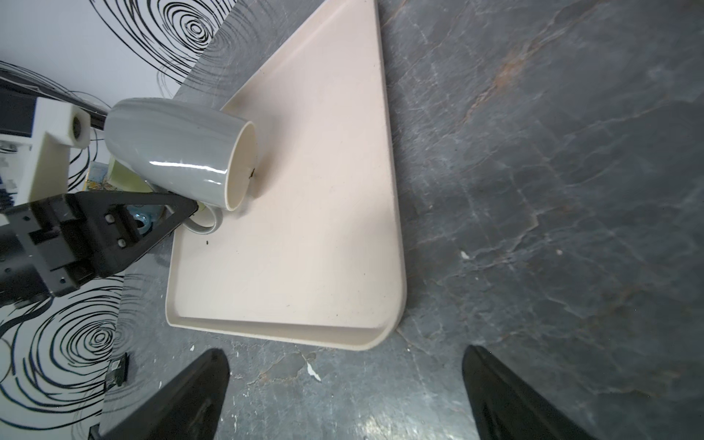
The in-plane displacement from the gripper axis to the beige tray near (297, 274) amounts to 41 mm left and 43 mm down.
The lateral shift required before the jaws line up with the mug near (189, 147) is 125 mm left.
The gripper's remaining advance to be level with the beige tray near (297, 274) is 103 mm.
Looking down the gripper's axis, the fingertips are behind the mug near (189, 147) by 135 mm.
